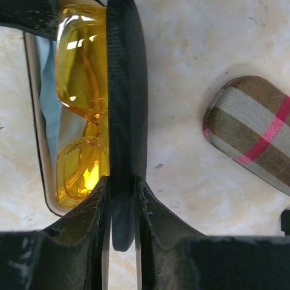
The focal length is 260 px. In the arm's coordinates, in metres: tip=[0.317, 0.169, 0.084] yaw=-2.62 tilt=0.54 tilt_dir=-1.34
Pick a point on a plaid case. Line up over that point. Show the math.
Plaid case: at (275, 142)
Going straight down, the gripper lands at: (110, 142)
Gap right in the image: about 0.119 m
Gap up in the image: about 0.008 m
Image right, in the arm's axes = (cos(yaw), sin(yaw)) = (cos(-2.62), sin(-2.62)) = (-0.867, -0.498)
Image up, in the arm's axes = (-sin(yaw), cos(yaw)) = (0.498, -0.867)
Move = gap right * image right + gap up * image up = 0.119 * (-0.867, -0.498) + 0.008 * (0.498, -0.867) = (-0.099, -0.066) m
Target = tip + move = (0.317, 0.169) + (-0.099, -0.066) = (0.218, 0.103) m
Distance to move = sqrt((-0.099)^2 + (-0.066)^2) = 0.119 m
Lined up before the move (within 0.02 m)? 0.119 >= 0.02, so no
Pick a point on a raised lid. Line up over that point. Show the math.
Raised lid: at (125, 90)
Going straight down, the gripper lands at: (110, 142)
Gap right in the image: about -0.001 m
Gap up in the image: about 0.052 m
Image right, in the arm's axes = (cos(yaw), sin(yaw)) = (cos(-2.62), sin(-2.62)) = (-0.867, -0.498)
Image up, in the arm's axes = (-sin(yaw), cos(yaw)) = (0.498, -0.867)
Move = gap right * image right + gap up * image up = -0.001 * (-0.867, -0.498) + 0.052 * (0.498, -0.867) = (0.027, -0.045) m
Target = tip + move = (0.317, 0.169) + (0.027, -0.045) = (0.344, 0.124) m
Distance to move = sqrt(0.027^2 + (-0.045)^2) = 0.052 m
Lined up before the move (within 0.02 m)? 0.052 >= 0.02, so no
